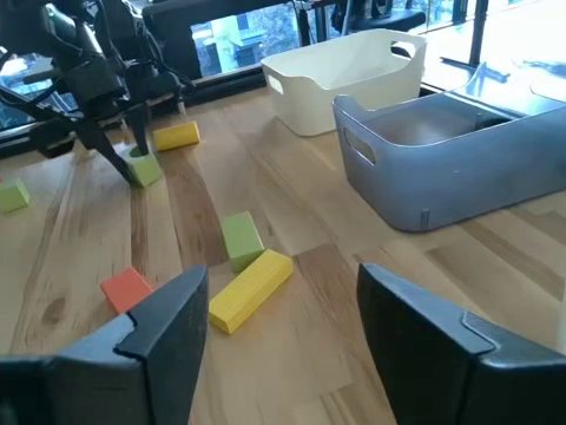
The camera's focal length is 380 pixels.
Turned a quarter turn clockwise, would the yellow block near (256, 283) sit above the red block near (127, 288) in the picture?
no

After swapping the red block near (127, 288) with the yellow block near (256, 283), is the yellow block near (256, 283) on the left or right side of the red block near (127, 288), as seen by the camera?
left

